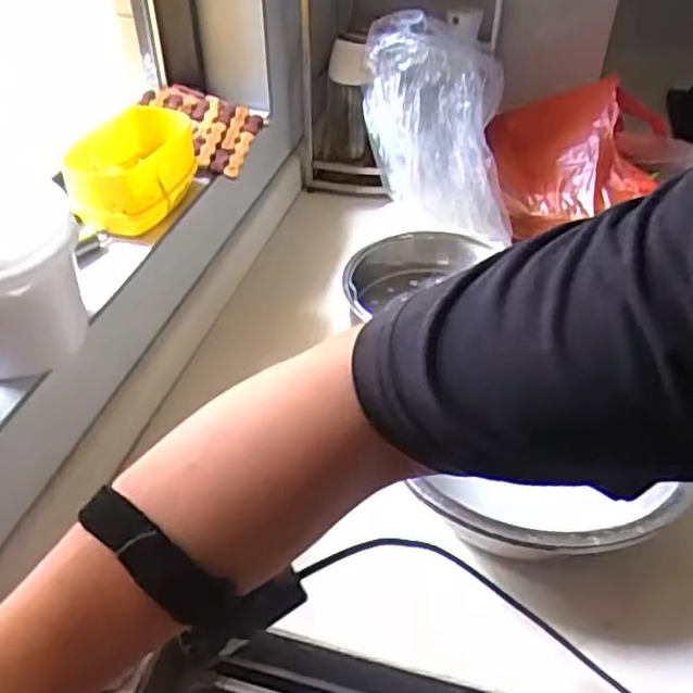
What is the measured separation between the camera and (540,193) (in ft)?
3.001

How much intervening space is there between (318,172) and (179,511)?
800 mm

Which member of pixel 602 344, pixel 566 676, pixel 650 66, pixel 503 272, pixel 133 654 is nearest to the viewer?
pixel 602 344

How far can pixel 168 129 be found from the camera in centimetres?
73.0

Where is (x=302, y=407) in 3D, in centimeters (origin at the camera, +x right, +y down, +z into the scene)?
(-1.9, 2.6, 30.0)

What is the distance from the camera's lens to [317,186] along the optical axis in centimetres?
103.6

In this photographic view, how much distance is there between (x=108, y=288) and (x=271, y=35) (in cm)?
39.1

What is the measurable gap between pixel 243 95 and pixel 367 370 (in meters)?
0.949

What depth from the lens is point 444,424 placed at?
282 mm

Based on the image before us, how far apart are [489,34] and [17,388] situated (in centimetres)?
85.6

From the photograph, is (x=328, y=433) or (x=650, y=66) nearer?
(x=328, y=433)

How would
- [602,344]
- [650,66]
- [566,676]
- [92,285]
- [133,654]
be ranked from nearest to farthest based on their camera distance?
[602,344]
[133,654]
[566,676]
[92,285]
[650,66]

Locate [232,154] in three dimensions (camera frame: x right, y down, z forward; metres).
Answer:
(-0.131, -0.221, 0.810)

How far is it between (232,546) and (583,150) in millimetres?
769

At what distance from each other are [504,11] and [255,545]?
3.334 ft

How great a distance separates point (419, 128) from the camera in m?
0.864

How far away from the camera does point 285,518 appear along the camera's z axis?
1.029ft

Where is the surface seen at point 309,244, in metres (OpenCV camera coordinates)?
(-0.052, -0.142, 0.982)

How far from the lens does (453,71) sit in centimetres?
89.5

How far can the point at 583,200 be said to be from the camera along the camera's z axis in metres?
0.866

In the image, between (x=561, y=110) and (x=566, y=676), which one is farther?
(x=561, y=110)

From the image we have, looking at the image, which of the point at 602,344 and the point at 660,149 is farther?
the point at 660,149

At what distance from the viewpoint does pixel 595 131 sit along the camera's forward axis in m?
0.891
